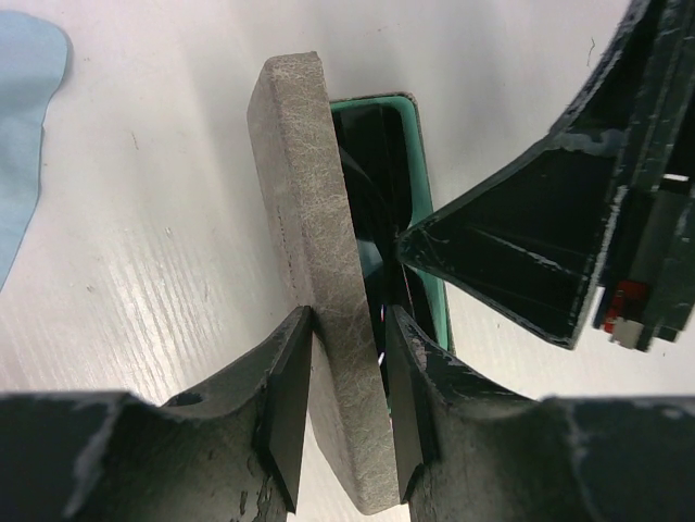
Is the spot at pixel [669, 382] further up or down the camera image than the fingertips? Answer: Down.
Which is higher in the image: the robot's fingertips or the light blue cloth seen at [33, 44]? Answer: The light blue cloth seen at [33, 44].
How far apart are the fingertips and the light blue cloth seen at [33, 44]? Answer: Approx. 6.8 inches.
